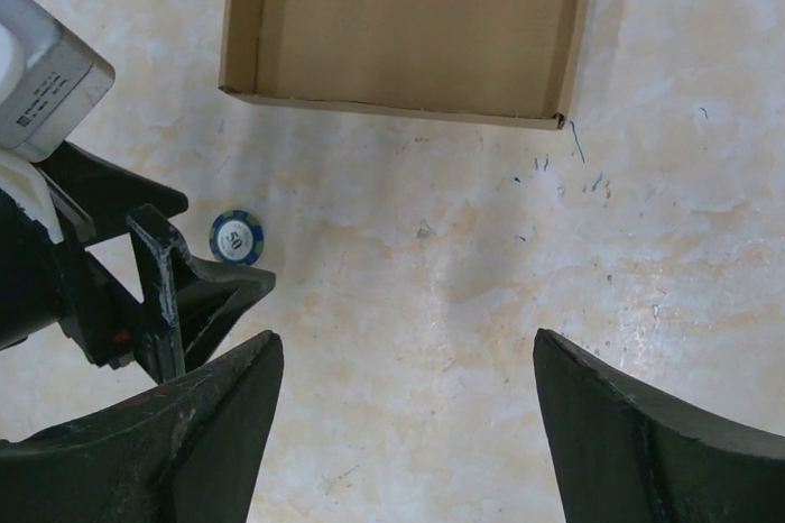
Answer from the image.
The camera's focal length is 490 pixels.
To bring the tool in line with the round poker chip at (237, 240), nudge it left.
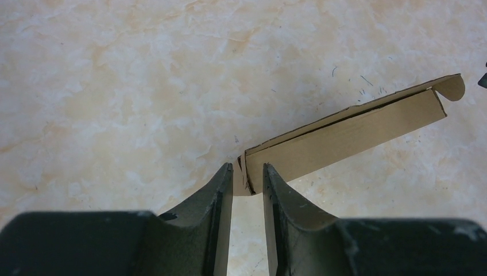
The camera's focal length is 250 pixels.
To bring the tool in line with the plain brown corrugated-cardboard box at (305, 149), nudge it right.
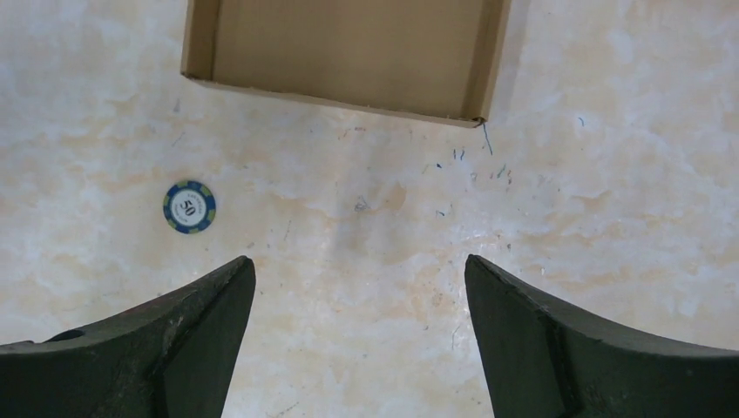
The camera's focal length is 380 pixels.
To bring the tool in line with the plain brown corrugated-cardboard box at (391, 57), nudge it right.
